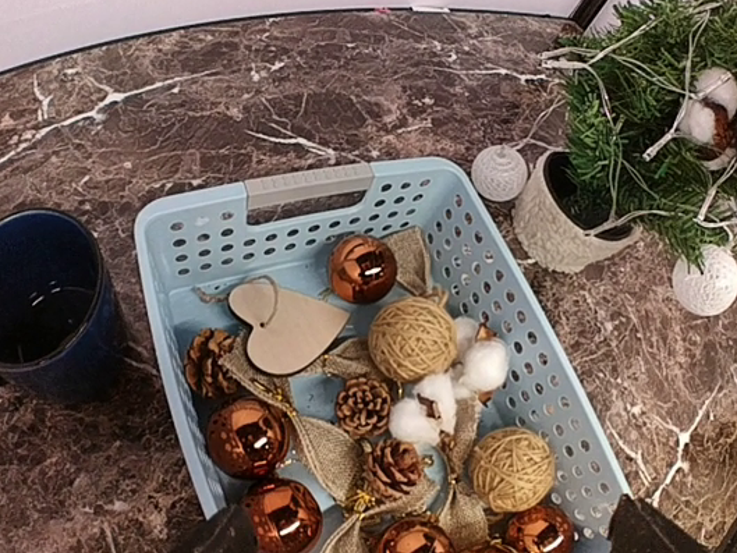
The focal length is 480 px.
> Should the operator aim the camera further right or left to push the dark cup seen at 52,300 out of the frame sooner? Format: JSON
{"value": "right"}
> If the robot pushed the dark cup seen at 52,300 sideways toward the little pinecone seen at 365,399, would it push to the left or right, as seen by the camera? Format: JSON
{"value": "right"}
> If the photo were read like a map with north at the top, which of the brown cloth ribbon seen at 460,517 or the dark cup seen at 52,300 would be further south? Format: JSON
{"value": "the brown cloth ribbon"}
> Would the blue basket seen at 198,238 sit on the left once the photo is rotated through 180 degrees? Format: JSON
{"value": "no"}
